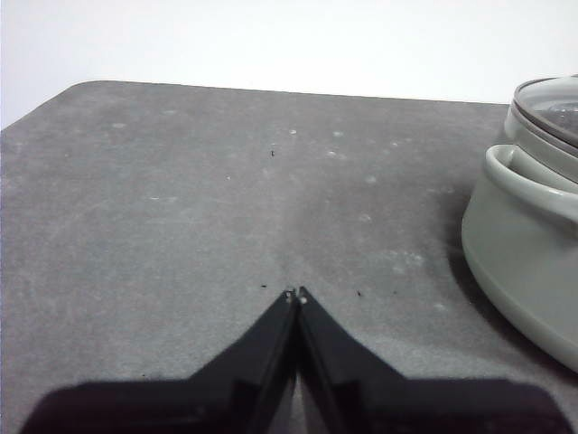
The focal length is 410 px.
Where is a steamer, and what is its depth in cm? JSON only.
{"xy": [523, 245], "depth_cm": 24.6}
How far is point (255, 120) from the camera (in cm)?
60.5
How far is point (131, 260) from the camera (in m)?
0.32
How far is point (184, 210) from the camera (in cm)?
38.5
